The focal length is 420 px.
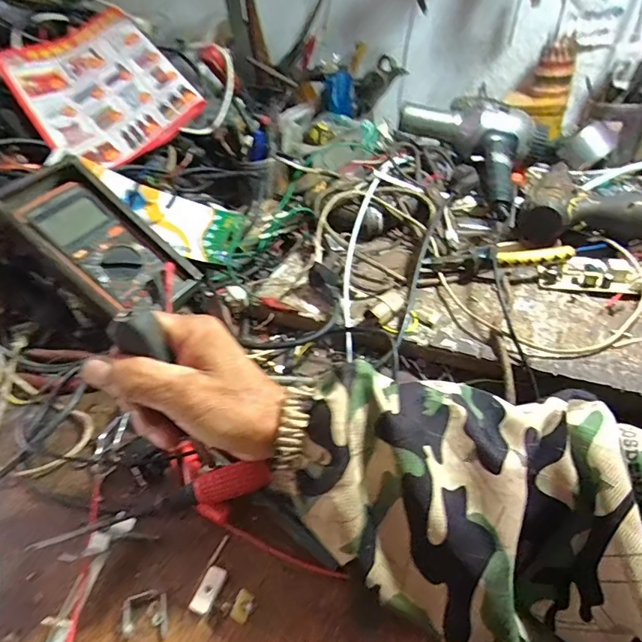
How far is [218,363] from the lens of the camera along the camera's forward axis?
0.257 m

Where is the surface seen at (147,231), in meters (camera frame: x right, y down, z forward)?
(-0.198, -0.102, 0.482)

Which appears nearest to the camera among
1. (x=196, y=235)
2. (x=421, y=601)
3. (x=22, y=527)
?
(x=421, y=601)

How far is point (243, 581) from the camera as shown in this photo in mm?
284

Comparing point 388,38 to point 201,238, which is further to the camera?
point 388,38

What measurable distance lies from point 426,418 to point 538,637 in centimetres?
16.5

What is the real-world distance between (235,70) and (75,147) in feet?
0.966

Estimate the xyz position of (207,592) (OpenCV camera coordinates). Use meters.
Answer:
(-0.074, 0.177, 0.275)

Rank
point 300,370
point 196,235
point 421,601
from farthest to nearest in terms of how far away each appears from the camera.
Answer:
point 196,235 > point 300,370 > point 421,601

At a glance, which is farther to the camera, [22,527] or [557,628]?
[22,527]

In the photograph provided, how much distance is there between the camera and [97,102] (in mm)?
616

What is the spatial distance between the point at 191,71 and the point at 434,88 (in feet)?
1.517

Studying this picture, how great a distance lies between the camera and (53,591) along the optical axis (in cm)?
28.5

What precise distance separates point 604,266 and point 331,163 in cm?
40.9

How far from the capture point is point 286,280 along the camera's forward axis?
1.657 ft

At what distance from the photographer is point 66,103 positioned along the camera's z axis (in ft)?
2.012

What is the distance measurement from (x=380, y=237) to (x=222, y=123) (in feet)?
1.118

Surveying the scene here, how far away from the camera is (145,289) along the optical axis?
0.468 m

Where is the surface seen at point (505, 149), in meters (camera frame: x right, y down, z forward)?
(0.251, -0.233, 0.575)

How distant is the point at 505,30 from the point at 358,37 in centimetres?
25.7

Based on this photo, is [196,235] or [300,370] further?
[196,235]

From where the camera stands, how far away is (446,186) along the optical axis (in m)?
0.585

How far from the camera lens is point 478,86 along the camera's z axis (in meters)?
0.811
